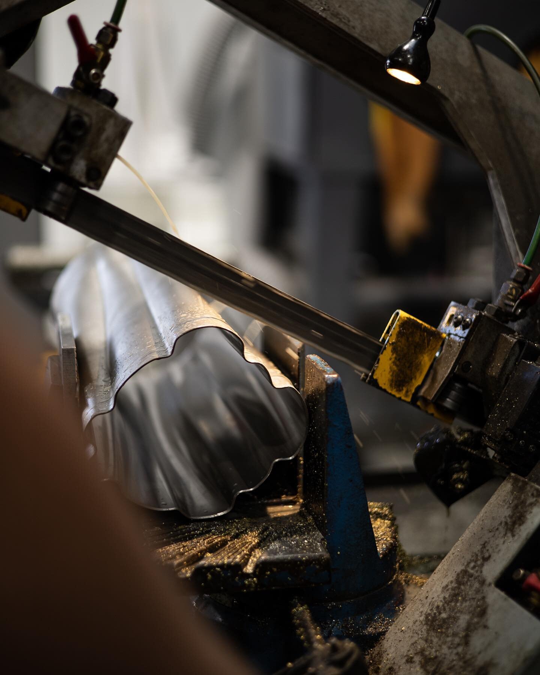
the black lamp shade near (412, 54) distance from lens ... 912 millimeters.
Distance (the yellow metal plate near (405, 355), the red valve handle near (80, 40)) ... 454 millimeters.
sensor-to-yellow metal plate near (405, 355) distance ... 994 millimeters.
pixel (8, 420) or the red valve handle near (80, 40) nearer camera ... Pixel (8, 420).
